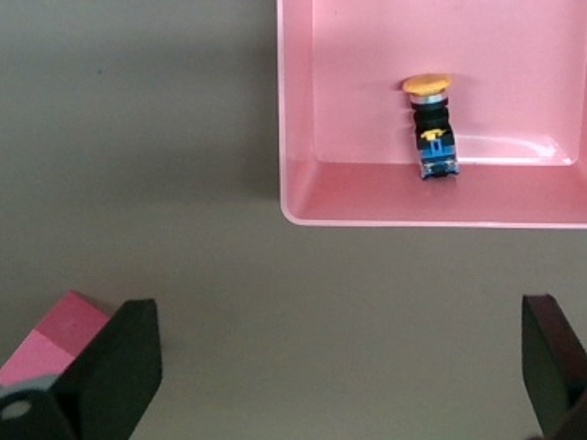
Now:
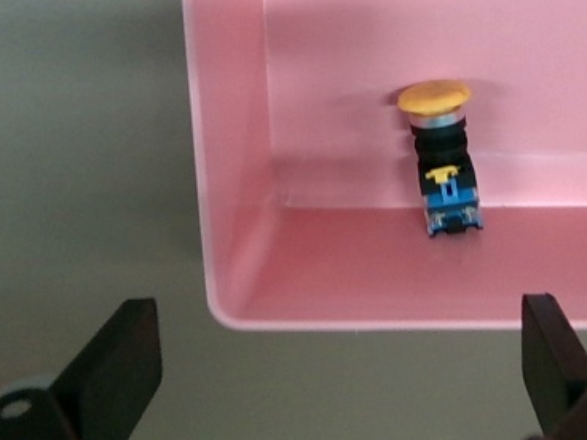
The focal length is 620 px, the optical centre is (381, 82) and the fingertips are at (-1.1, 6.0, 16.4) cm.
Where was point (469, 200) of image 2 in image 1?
[449, 153]
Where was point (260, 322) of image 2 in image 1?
[313, 221]
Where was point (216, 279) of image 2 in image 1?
[287, 195]
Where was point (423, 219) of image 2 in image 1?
[418, 169]
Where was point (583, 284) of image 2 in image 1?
[522, 205]
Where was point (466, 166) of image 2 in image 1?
[448, 131]
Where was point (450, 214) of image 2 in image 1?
[437, 163]
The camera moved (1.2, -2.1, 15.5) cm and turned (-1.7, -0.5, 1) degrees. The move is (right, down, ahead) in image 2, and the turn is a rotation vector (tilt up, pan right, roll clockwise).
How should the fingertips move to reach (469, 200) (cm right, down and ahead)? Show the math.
Same point in image 1: (449, 153)
Lens distortion: small
Corrected for the turn = (449, 153) rotated by (1.7, 0.5, -1) degrees = (455, 133)
Disparity in y = 133 - 200 = -67 px
Pixels from centre = 133 - 82 = 51 px
Depth = (focal length · move down - pixels from centre · move ahead) / disparity = (620 · (-2.1) - 51 · 15.5) / (-67) = (-1302 - 790.5) / (-67) = -2092.5 / (-67) = 31.2 cm
Right of the camera = (x - centre x) · depth / focal length = (469 - 381) · 31.2 / 620 = 4.4 cm
Down from the camera = (y - centre y) · depth / focal length = (200 - 82) · 31.2 / 620 = 5.9 cm
Offset = (right, down, depth) - fingertips = (4.4, 5.9, 31.2) - (-1.1, 6.0, 16.4) = (5.5, -0.1, 14.8) cm
Would the fingertips close on that exact spot? no
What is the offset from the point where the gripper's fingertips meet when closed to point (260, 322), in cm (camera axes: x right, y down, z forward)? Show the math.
Same point in image 1: (313, 221)
Lens distortion: small
Corrected for the turn = (313, 221) rotated by (1.7, 0.5, -1) degrees = (321, 203)
Disparity in y = 203 - 322 = -119 px
Pixels from centre = 203 - 82 = 121 px
Depth = (focal length · move down - pixels from centre · move ahead) / disparity = (620 · (-2.1) - 121 · 15.5) / (-119) = (-1302 - 1875.5) / (-119) = -3177.5 / (-119) = 26.7 cm
Right of the camera = (x - centre x) · depth / focal length = (260 - 381) · 26.7 / 620 = -5.2 cm
Down from the camera = (y - centre y) · depth / focal length = (322 - 82) · 26.7 / 620 = 10.3 cm
Offset = (right, down, depth) - fingertips = (-5.2, 10.3, 26.7) - (-1.1, 6.0, 16.4) = (-4.1, 4.3, 10.3) cm
Would the fingertips close on that exact spot? no
